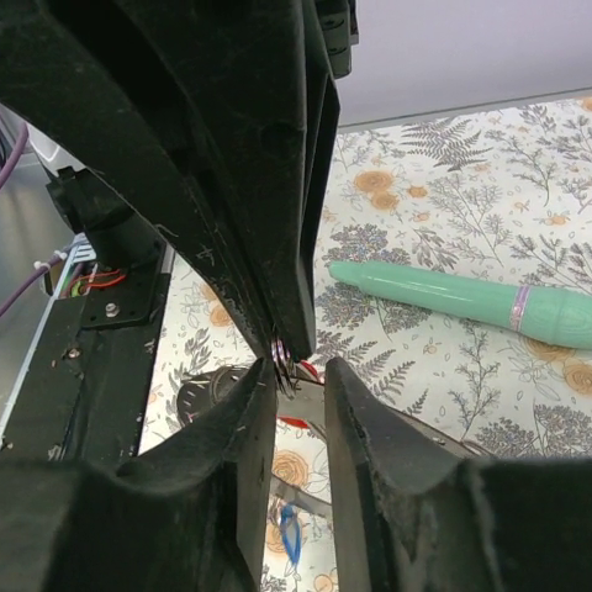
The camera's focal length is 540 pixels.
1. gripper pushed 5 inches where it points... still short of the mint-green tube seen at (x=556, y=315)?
yes
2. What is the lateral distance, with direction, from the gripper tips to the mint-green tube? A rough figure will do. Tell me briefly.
From here, 8 inches to the right.
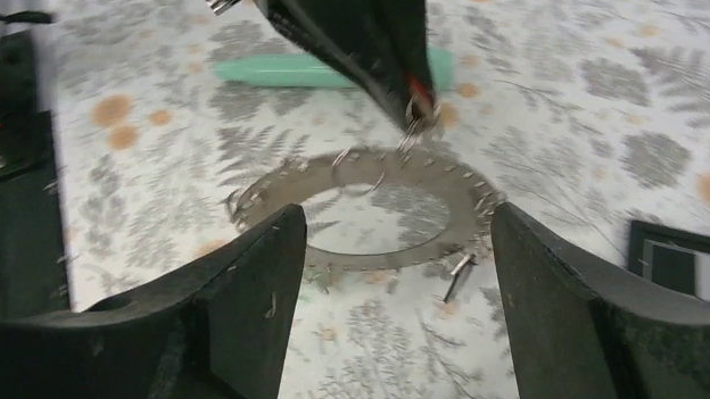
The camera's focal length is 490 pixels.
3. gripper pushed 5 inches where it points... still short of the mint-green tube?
yes
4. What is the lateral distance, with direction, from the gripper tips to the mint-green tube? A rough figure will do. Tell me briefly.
From here, 5 inches to the left.
